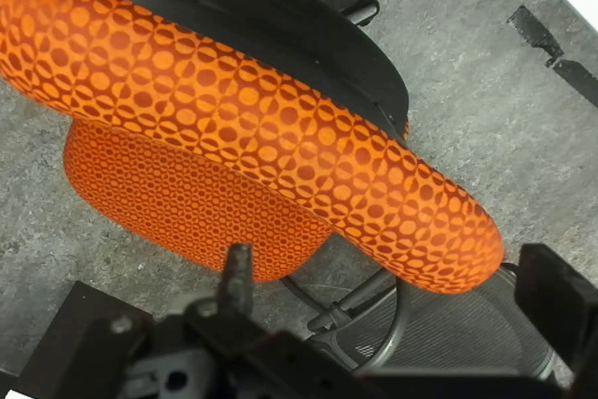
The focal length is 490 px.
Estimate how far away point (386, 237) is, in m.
0.375
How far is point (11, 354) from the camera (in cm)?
187.7
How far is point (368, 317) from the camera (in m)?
1.171
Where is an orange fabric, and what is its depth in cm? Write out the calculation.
Position in the image: (109, 63)
Edge pixels: (225, 166), (272, 69)
Apparent span = √((272 − 225)² + (166 − 69)²) = 108 px
True span ≈ 7.6 cm
Depth = focal length × true span / apparent span = 490 × 7.6 / 108 = 34.5 cm
